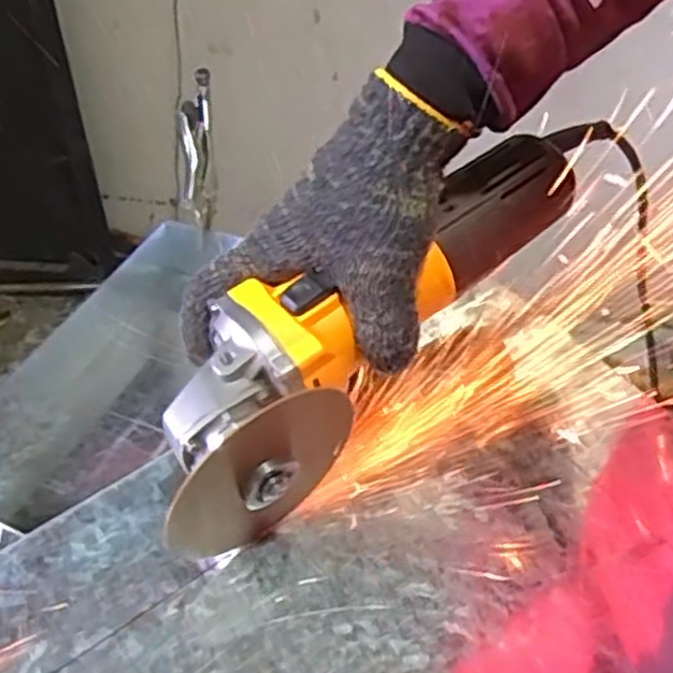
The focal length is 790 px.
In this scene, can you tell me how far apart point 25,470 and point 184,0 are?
0.872 metres

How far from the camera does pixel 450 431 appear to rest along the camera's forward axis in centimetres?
45.5

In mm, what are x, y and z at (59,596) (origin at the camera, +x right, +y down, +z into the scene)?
(-133, 125, 378)

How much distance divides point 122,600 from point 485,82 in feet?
0.983

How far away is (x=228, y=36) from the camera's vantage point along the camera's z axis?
4.362 feet

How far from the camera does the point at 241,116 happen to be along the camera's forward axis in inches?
56.19

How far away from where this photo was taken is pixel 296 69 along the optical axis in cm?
137.6

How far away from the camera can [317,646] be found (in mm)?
371

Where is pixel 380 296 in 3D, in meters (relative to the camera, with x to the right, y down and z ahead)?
(0.020, -0.019, 0.370)

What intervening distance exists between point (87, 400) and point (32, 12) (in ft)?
2.464

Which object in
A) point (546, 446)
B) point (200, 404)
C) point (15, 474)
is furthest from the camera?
point (15, 474)

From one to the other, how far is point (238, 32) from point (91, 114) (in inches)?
14.87

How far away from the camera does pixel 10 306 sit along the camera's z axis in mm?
1625

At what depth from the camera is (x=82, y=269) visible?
1626mm

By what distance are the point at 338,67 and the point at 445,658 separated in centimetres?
117.2

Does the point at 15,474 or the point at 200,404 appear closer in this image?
the point at 200,404

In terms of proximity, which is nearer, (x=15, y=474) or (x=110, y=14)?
(x=15, y=474)

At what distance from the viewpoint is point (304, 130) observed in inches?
56.86

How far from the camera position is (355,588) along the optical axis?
15.36 inches

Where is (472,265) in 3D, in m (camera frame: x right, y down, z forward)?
(0.072, -0.038, 0.424)

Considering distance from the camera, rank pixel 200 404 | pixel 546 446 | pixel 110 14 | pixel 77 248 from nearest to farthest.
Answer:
1. pixel 200 404
2. pixel 546 446
3. pixel 110 14
4. pixel 77 248

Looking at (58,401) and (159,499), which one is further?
(58,401)

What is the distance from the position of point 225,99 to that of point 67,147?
12.05 inches
